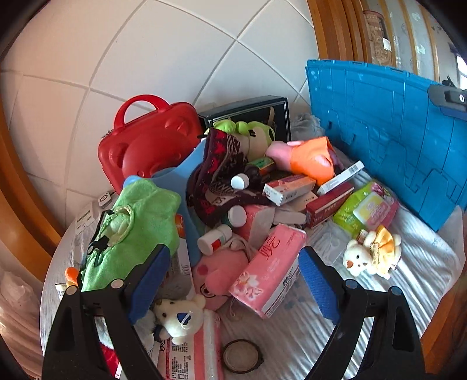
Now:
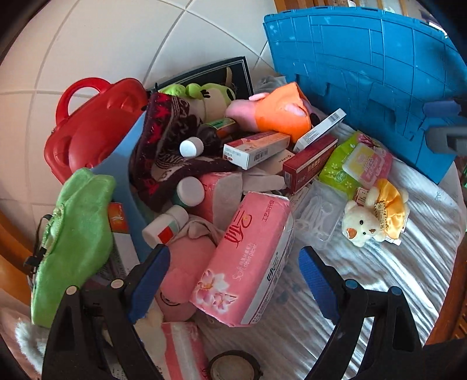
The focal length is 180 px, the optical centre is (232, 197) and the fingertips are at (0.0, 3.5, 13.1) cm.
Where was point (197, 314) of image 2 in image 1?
[223, 307]
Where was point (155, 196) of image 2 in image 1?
[211, 216]
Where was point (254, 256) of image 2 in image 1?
[278, 267]
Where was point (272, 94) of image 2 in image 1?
[306, 144]
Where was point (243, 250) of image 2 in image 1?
[271, 261]
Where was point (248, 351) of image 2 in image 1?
[255, 342]
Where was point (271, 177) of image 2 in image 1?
[295, 213]
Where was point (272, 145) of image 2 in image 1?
[300, 188]
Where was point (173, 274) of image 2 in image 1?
[215, 273]
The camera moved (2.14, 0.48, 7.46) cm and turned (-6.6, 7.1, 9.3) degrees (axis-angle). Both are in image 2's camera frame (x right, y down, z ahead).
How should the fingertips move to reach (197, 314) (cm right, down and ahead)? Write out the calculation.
In image 1: (223, 307)
Lens distortion: significant, but it mostly cancels in the depth
Without the rotation = (223, 307) rotated by (6.6, -7.1, -9.3) degrees = (217, 283)
Disparity in y = 283 - 314 = -31 px
Pixels from centre = 283 - 197 = 86 px
Depth = (focal length × move down - pixels from centre × move ahead) / disparity = (180 × 0.48 - 86 × 7.46) / (-31) = (86.4 - 641.56) / (-31) = -555.16 / (-31) = 17.9 cm
Right of the camera ≈ -4.1 cm
Down from the camera ≈ 13.9 cm
Offset = (right, down, depth) - fingertips = (-4.1, 13.9, 17.9) - (0.0, 3.5, 13.1) = (-4.1, 10.4, 4.8) cm
Would closing now pinch that exact spot? no
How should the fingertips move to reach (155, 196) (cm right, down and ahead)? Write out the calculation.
In image 1: (211, 216)
Lens distortion: too large to triangulate
Depth by eye ≈ 17.6 cm
Right of the camera ≈ -8.1 cm
Down from the camera ≈ -0.1 cm
Offset = (right, down, depth) - fingertips = (-8.1, -0.1, 17.6) - (0.0, 3.5, 13.1) = (-8.1, -3.6, 4.5) cm
Would closing now pinch that exact spot? no
